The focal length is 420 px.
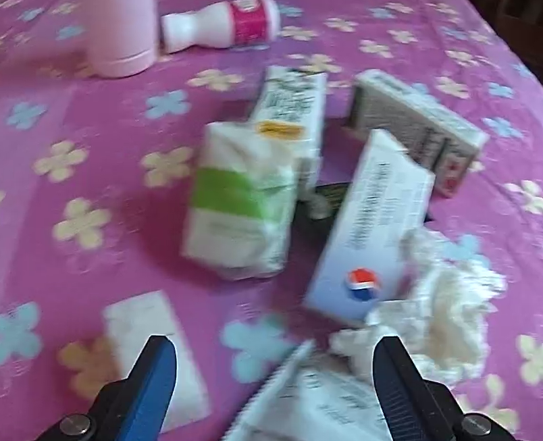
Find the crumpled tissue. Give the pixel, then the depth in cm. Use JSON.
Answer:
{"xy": [442, 316], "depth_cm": 19.4}

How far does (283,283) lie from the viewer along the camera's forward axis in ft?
0.750

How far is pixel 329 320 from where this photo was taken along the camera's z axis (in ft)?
0.712

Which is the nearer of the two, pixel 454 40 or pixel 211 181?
pixel 211 181

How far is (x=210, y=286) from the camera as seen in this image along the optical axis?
222 mm

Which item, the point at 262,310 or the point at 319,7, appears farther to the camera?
the point at 319,7

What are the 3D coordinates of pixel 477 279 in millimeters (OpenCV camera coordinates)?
(116, 32, 211)

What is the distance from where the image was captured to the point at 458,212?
0.282 meters

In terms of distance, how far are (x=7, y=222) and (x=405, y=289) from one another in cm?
24.7

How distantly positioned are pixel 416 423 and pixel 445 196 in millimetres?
243

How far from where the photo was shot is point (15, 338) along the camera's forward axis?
186mm

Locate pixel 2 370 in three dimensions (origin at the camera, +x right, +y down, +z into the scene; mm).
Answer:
(-141, 77, 174)

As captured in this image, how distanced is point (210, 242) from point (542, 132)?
0.386 meters

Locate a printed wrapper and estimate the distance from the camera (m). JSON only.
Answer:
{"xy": [327, 437], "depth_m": 0.156}

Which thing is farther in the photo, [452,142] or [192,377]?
[452,142]

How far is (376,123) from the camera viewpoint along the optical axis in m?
0.298

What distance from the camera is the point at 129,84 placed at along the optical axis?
33.7 cm

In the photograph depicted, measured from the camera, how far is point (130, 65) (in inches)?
13.20

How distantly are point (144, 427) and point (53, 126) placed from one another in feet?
0.932
